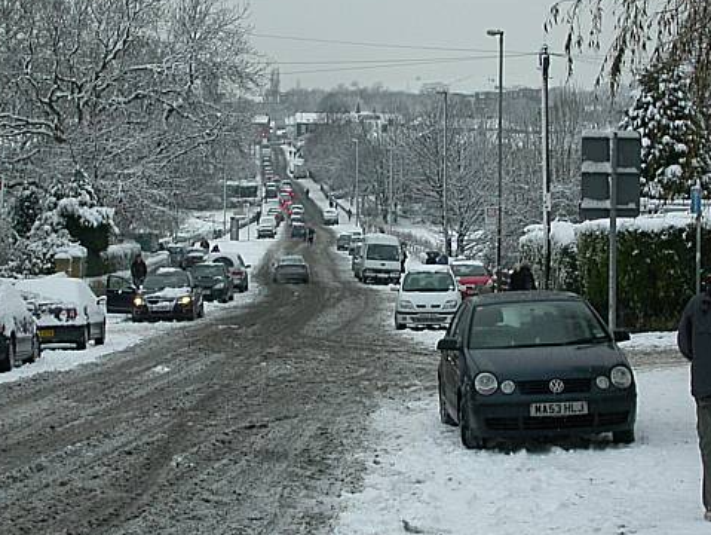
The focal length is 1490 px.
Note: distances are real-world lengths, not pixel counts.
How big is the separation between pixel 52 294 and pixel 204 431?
15.1 metres

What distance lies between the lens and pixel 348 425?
16.9m

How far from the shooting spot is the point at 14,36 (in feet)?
184

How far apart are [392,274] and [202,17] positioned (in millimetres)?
15225

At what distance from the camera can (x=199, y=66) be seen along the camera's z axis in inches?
2302

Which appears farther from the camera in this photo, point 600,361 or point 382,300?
point 382,300

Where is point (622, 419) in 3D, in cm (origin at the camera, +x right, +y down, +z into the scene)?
(248, 141, 1391)

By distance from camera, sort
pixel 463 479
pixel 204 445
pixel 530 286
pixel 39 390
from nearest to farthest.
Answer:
pixel 463 479, pixel 204 445, pixel 39 390, pixel 530 286

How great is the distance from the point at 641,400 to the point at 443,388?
2.75 m

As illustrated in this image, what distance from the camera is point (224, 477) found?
1293cm

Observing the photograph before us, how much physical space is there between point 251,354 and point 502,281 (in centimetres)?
1504

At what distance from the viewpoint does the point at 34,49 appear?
56.1m

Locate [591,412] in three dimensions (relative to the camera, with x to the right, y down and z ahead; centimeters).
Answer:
(218, 134, 1382)

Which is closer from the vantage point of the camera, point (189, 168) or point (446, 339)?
point (446, 339)

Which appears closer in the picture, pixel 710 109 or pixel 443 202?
pixel 710 109

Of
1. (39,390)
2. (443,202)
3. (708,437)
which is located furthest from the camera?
(443,202)

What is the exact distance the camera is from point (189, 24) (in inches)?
2326

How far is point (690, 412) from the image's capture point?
16.3 meters

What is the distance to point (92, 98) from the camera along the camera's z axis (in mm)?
56013

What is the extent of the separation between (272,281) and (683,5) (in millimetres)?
59954

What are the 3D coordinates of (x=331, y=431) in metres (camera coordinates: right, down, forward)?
(-0.26, 1.80, 16.35)

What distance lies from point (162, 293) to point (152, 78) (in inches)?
684

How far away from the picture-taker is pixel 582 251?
3424cm
